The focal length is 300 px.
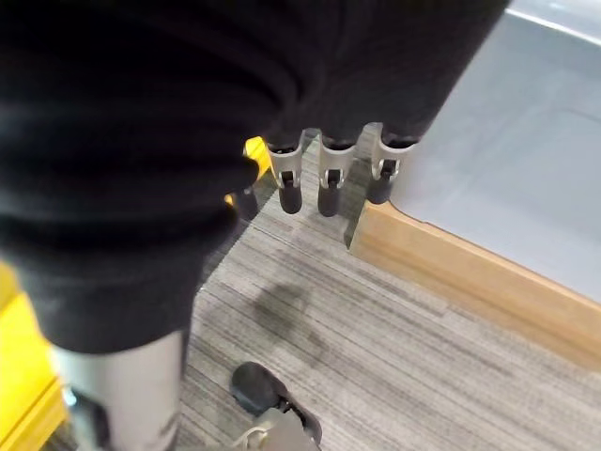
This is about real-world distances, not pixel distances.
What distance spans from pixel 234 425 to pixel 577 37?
2.042 ft

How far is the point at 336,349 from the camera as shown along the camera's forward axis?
0.56m

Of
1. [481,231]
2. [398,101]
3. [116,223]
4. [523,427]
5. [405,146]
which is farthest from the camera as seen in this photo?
[523,427]

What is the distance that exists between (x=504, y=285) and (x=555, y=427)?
29.2 cm

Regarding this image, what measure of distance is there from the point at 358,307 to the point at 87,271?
1.923 ft

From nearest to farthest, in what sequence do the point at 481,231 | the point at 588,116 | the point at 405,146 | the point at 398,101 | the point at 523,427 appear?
the point at 398,101 → the point at 405,146 → the point at 588,116 → the point at 481,231 → the point at 523,427

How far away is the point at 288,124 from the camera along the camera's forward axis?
94 mm

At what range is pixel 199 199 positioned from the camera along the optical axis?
0.06 m

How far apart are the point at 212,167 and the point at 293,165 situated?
0.11 metres

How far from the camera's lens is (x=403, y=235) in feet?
1.63

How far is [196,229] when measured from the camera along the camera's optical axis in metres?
0.06

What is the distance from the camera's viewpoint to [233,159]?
66mm

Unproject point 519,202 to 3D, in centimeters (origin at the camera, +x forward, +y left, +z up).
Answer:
(34.1, -26.9, 4.4)

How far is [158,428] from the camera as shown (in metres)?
0.08

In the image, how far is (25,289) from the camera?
5.7 cm

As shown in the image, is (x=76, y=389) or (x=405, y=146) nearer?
(x=76, y=389)

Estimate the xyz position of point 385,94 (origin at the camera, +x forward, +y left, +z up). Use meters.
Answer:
(0.084, -0.028, 0.041)

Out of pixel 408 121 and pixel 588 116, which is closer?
pixel 408 121

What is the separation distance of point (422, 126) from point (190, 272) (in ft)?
0.30

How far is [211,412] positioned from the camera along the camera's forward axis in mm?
504

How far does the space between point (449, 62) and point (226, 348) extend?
0.55 meters

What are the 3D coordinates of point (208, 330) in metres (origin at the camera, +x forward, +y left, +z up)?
(0.557, 0.148, -0.170)

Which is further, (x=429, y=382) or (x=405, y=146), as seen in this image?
(x=429, y=382)
